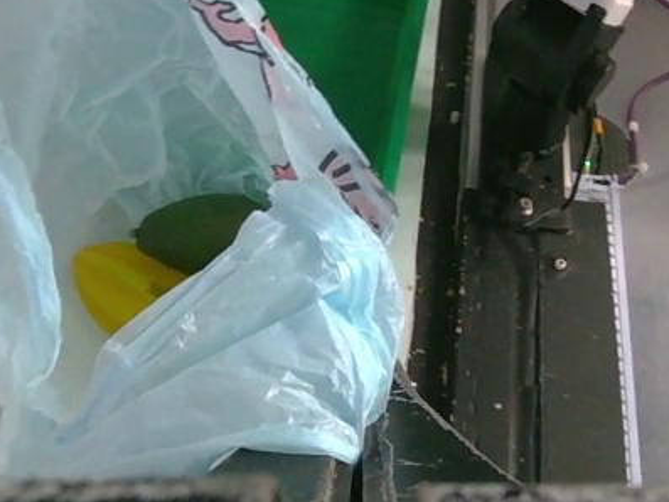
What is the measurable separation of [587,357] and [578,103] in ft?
0.60

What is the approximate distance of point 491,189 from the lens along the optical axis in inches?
22.97

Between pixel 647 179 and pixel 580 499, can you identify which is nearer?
pixel 580 499

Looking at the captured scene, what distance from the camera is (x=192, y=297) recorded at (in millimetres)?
106

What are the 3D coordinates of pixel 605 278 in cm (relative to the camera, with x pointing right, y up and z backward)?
(20.9, -2.1, -54.7)

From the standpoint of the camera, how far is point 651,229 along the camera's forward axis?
0.58 metres

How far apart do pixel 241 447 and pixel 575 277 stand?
0.50m

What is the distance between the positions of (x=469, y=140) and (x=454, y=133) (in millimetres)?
17

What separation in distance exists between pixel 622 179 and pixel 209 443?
58.4cm

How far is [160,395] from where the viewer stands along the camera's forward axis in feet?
0.32

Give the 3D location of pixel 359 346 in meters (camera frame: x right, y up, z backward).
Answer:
(0.004, -0.014, -0.104)

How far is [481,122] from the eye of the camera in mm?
623

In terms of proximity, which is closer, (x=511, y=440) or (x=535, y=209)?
(x=511, y=440)

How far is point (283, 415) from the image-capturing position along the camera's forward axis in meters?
0.09

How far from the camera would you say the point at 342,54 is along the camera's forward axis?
2.190ft

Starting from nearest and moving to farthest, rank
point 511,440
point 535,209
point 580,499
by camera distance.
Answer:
point 580,499 < point 511,440 < point 535,209

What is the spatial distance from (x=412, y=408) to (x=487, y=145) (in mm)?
532

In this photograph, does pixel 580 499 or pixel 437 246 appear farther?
pixel 437 246

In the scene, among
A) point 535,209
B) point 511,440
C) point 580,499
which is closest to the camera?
point 580,499

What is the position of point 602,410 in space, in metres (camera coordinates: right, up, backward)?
(0.184, -0.109, -0.487)

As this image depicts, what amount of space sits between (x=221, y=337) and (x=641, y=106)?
0.65 metres

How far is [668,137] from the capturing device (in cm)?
64.1

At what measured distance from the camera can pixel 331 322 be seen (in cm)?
10.2
